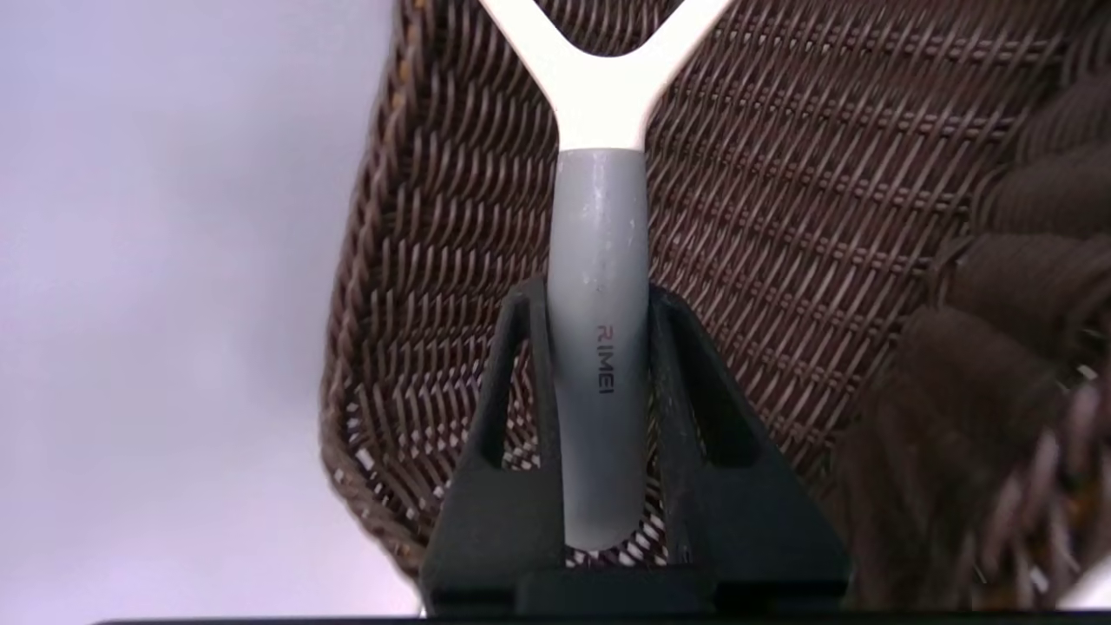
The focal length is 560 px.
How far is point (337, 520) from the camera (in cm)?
27.7
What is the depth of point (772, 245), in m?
0.202
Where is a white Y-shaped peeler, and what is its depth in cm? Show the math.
Position in the image: (600, 216)
Endpoints: (606, 56), (606, 548)
Apparent span = 548 - 56 = 492 px
Actual span ≈ 9.3 cm
Depth = focal length * actual span / apparent span = 560 * 9.3 / 492 = 10.6 cm
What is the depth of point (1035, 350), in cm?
10.9
